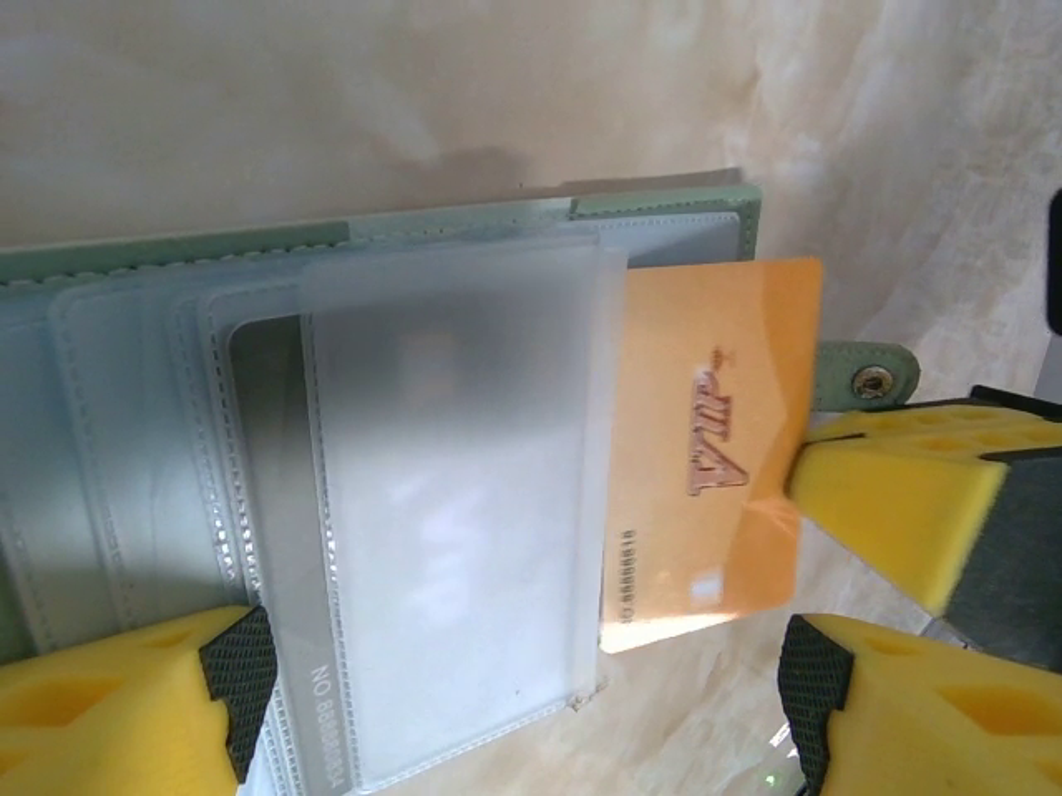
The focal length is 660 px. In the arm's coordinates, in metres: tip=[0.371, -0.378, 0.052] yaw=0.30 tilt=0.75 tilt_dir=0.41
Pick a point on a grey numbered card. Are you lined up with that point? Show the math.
Grey numbered card: pixel (274, 549)
Going straight down, the gripper lands at: (429, 567)
Gap right in the picture ≈ -0.024 m
Gap up in the picture ≈ 0.013 m
Picture right, in the arm's axes = (cos(yaw), sin(yaw)) = (cos(0.30), sin(0.30)) = (0.955, 0.296)
Picture up, in the arm's axes = (-sin(yaw), cos(yaw)) = (-0.296, 0.955)
Move = gap right · picture right + gap up · picture up = -0.024 · (0.955, 0.296) + 0.013 · (-0.296, 0.955) = (-0.027, 0.005) m
Goal = tip + move = (0.371, -0.378) + (-0.027, 0.005) = (0.344, -0.373) m
Length of the move = √((-0.027)² + 0.005²) = 0.027 m
Lined up (within 0.02 m)? 0.027 ≥ 0.02, so no
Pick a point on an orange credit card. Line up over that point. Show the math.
Orange credit card: pixel (716, 450)
Going straight down, the gripper lands at: (429, 567)
Gap right in the picture ≈ 0.069 m
Gap up in the picture ≈ 0.004 m
Picture right, in the arm's axes = (cos(yaw), sin(yaw)) = (cos(0.30), sin(0.30)) = (0.955, 0.296)
Picture up, in the arm's axes = (-sin(yaw), cos(yaw)) = (-0.296, 0.955)
Move = gap right · picture right + gap up · picture up = 0.069 · (0.955, 0.296) + 0.004 · (-0.296, 0.955) = (0.065, 0.024) m
Goal = tip + move = (0.371, -0.378) + (0.065, 0.024) = (0.436, -0.354) m
Length of the move = √(0.065² + 0.024²) = 0.069 m
Lined up to begin with (within 0.02 m)? 0.069 ≥ 0.02, so no
